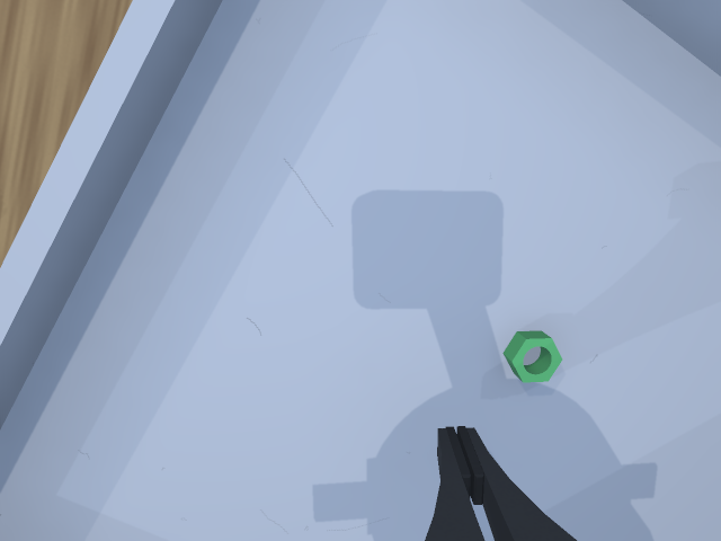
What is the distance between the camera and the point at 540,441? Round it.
6 in.
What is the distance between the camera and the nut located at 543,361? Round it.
6 in.
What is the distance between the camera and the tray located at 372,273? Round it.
6 in.
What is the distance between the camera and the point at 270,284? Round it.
5 in.
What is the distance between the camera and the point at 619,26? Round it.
5 in.
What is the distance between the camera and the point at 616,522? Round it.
7 in.
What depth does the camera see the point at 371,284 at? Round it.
6 in.
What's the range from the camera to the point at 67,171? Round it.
4 in.
